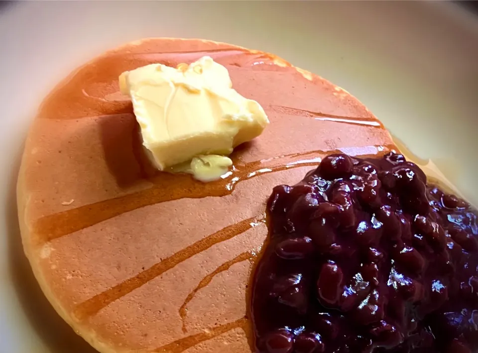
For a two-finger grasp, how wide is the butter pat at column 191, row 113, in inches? 1.3 in
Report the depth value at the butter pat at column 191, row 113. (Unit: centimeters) 19.2 cm
